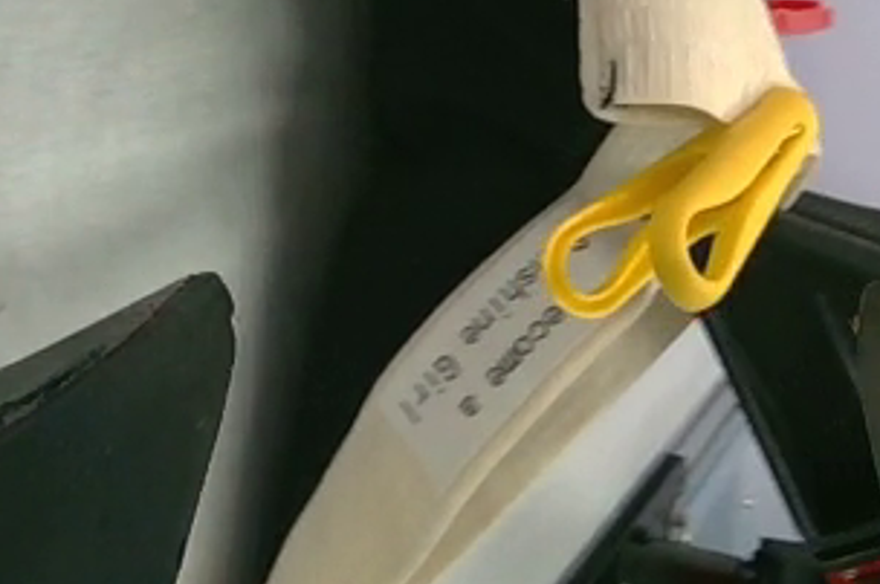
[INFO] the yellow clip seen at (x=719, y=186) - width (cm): 2
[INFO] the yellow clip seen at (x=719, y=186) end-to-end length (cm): 5
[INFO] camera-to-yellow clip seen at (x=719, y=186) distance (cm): 19
